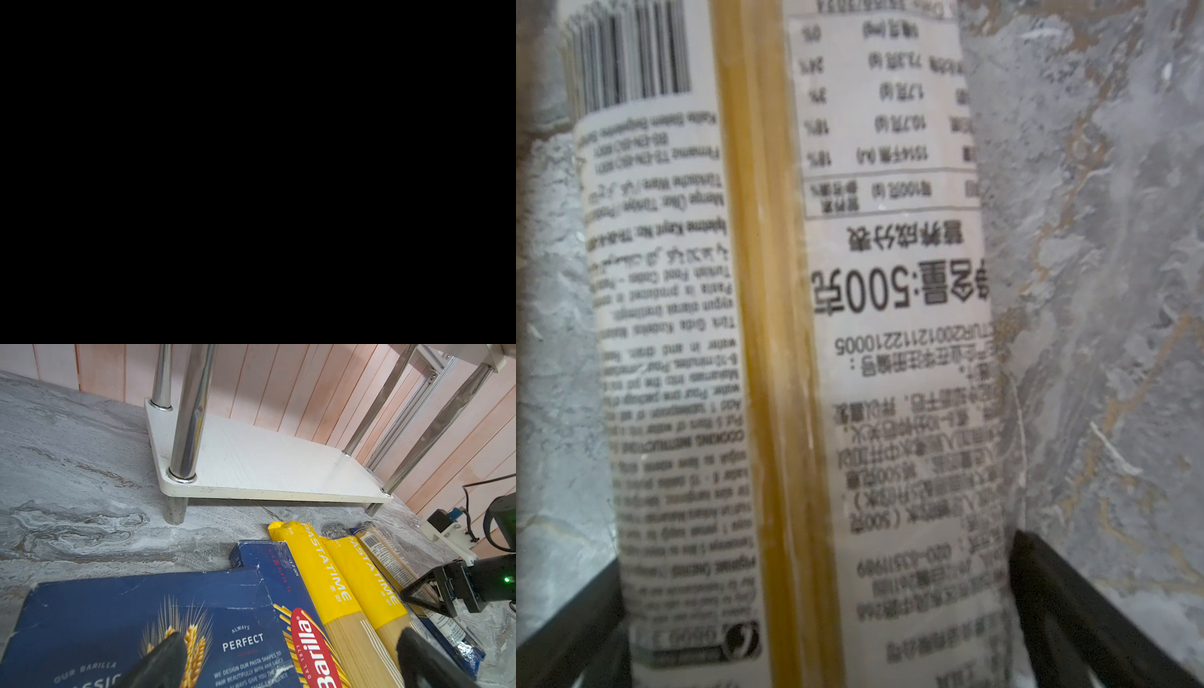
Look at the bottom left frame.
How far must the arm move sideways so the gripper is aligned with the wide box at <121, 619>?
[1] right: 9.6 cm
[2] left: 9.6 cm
2
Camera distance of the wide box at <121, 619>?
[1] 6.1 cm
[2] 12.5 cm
2
